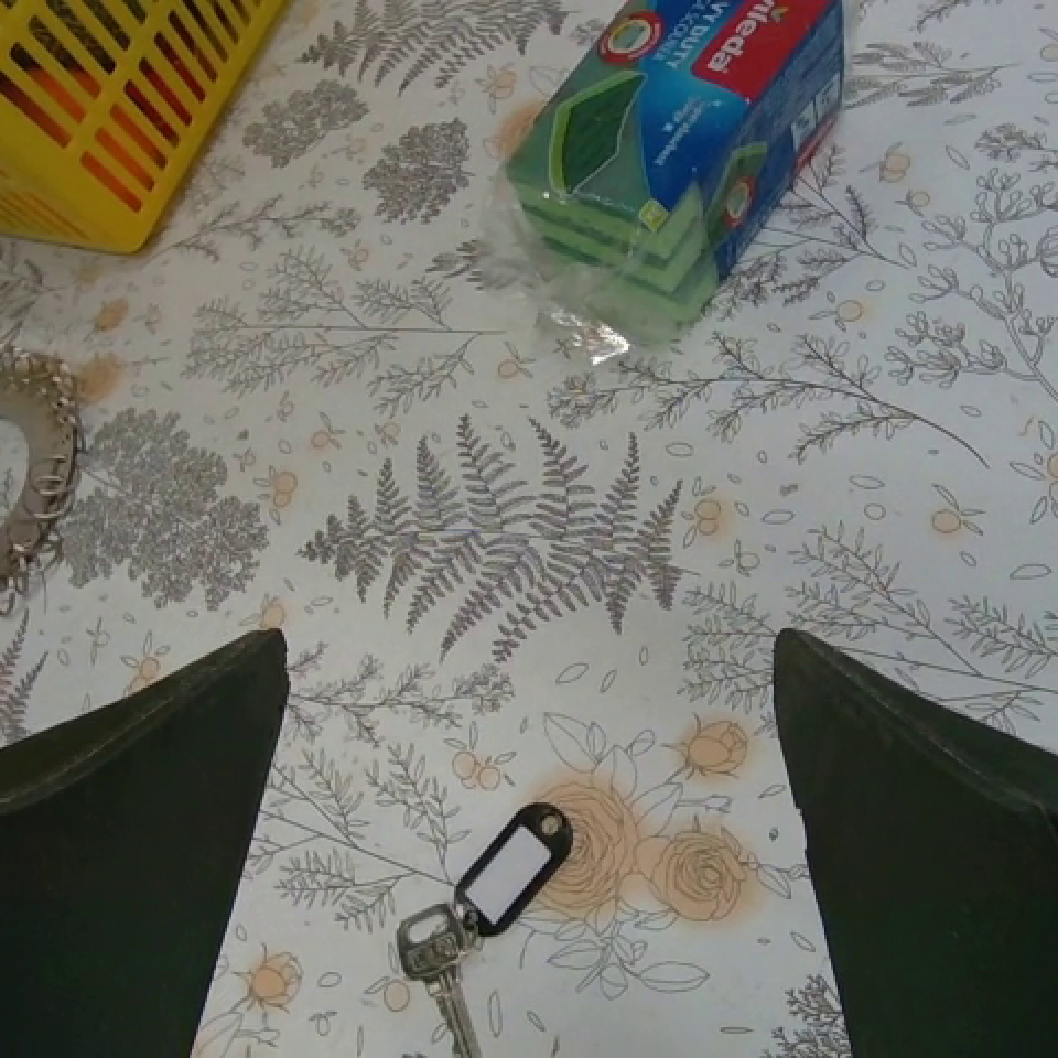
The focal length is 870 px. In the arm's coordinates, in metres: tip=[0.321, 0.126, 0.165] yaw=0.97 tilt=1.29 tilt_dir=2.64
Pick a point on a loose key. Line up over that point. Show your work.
Loose key: at (494, 884)
Where the gripper would land: (673, 774)
Gap right in the image: about -0.061 m
Gap up in the image: about -0.033 m
Image right, in the arm's axes = (cos(yaw), sin(yaw)) = (cos(0.97), sin(0.97)) = (0.565, 0.825)
Image up, in the arm's axes = (-sin(yaw), cos(yaw)) = (-0.825, 0.565)
Move = gap right * image right + gap up * image up = -0.061 * (0.565, 0.825) + (-0.033) * (-0.825, 0.565) = (-0.007, -0.069) m
Goal = tip + move = (0.321, 0.126) + (-0.007, -0.069) = (0.314, 0.057) m
Distance to move = sqrt((-0.007)^2 + (-0.069)^2) = 0.069 m
Lined up before moving (within 0.02 m)? 0.069 >= 0.02, so no
